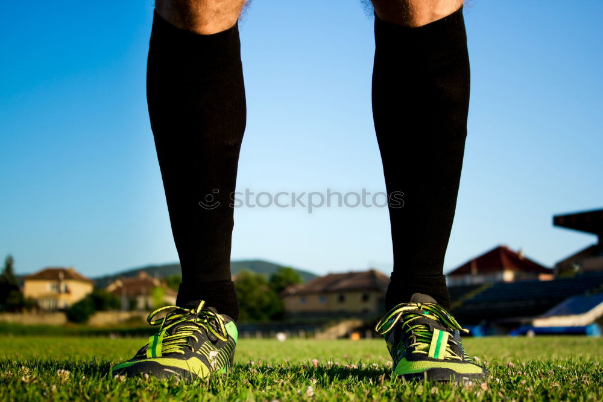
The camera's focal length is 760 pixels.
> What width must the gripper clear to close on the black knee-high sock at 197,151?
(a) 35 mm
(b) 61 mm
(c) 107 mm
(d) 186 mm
(c)
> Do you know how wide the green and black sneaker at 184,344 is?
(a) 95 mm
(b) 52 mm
(a)
